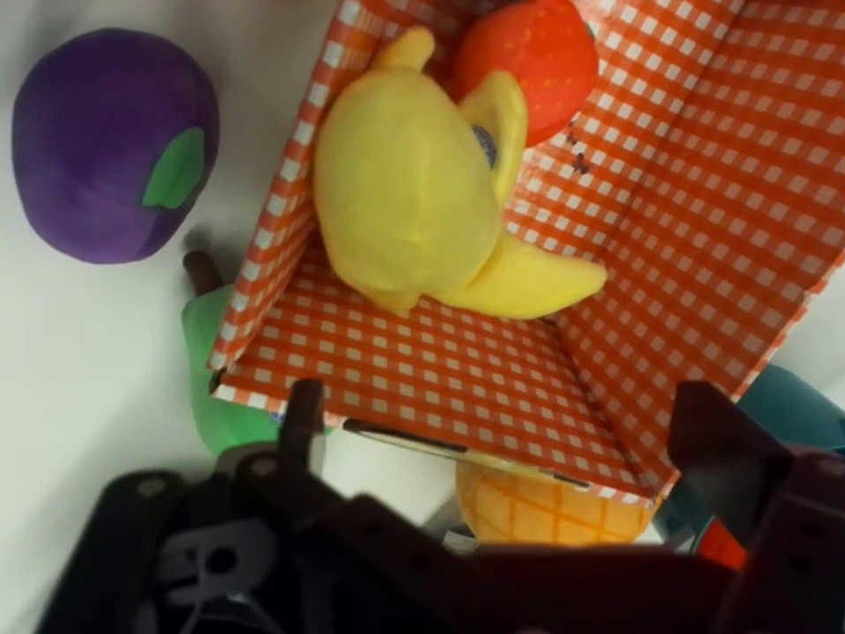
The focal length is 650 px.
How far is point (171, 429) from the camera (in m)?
0.332
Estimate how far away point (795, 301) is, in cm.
21.8
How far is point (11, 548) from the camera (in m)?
0.355
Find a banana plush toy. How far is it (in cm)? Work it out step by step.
Pixel: (537, 280)
Edge pixels: (504, 318), (532, 246)
Size in the image = √((532 − 504)² + (318 − 246)²) = 77 px
True size ≈ 2.7 cm
Depth = focal length × true size ÷ size in the image = 650 × 2.7 ÷ 77 = 22.8 cm
